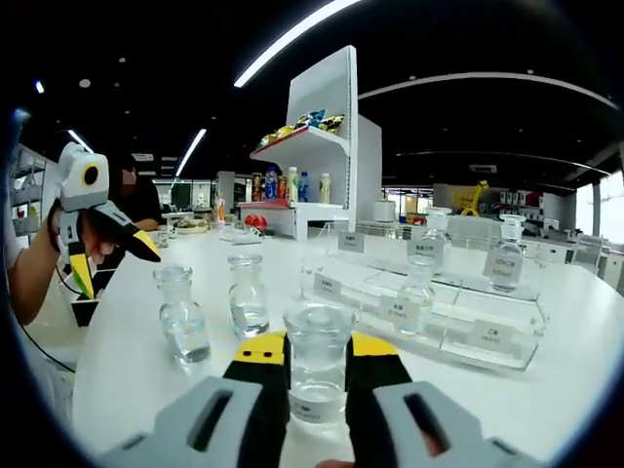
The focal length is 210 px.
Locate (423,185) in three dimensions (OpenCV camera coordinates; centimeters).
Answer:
(279.0, -132.9, 491.2)

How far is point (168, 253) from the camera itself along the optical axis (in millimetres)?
528

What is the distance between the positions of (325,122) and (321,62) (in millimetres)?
706

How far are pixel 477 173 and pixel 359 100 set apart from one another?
12.422ft

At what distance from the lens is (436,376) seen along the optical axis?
0.443 feet

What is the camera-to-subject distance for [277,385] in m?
0.057

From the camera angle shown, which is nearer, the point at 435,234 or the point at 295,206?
the point at 435,234

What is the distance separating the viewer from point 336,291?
0.274m

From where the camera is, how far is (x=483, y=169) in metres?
3.996

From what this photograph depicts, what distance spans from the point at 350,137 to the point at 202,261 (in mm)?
985

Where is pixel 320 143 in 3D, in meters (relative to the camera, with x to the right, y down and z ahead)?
(0.004, -0.489, 1.026)

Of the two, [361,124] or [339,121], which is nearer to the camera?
[339,121]

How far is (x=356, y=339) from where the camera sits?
9.2 centimetres

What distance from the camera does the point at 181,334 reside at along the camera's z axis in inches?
5.28

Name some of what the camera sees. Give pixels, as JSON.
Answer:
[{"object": "white table", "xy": [146, 390]}, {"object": "clear acrylic reagent rack", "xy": [439, 327]}, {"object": "clear glass reagent bottle", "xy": [317, 363]}]

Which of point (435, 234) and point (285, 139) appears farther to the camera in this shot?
point (285, 139)

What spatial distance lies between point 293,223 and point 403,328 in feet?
2.475

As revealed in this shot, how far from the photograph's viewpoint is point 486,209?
447.9 cm
